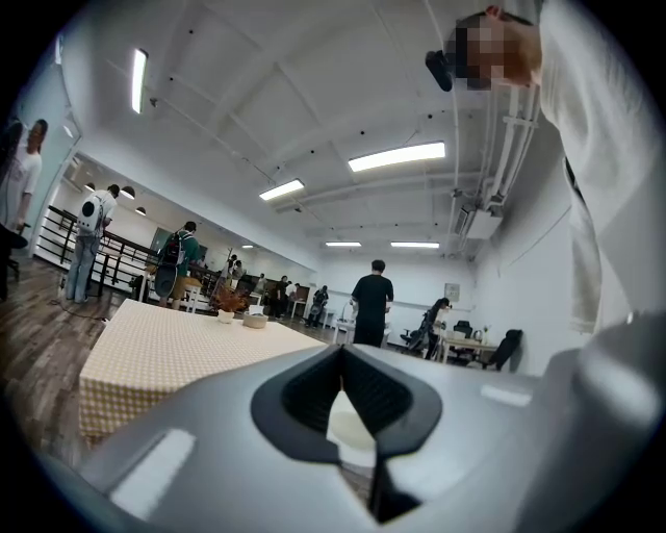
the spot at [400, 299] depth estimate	4.84 m
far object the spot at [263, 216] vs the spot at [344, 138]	The spot at [263, 216]
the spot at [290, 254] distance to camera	5.33 m
